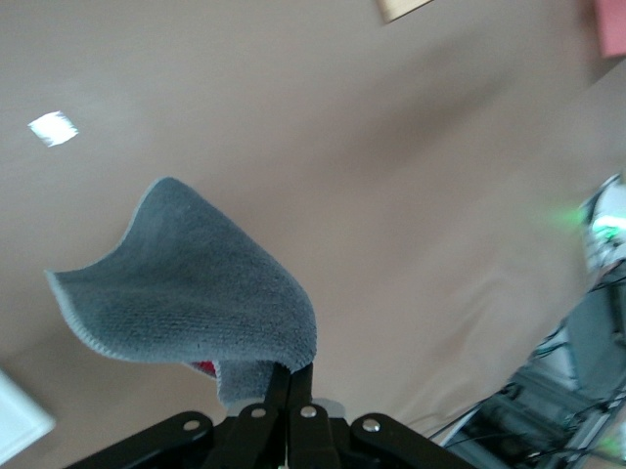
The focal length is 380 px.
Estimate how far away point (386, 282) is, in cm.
71.1
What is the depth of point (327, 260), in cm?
64.1
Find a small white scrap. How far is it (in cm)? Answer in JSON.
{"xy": [53, 127], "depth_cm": 43.8}
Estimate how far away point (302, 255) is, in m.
0.618
